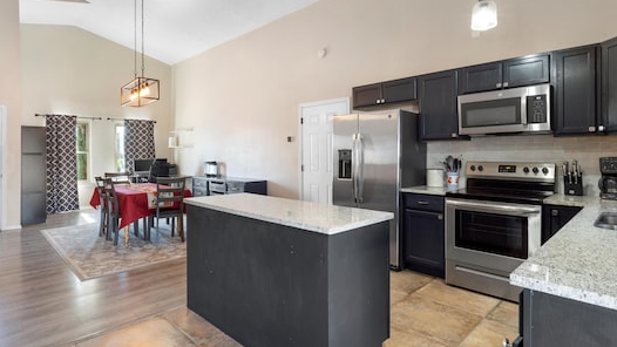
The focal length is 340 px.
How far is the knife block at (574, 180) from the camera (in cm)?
295.1
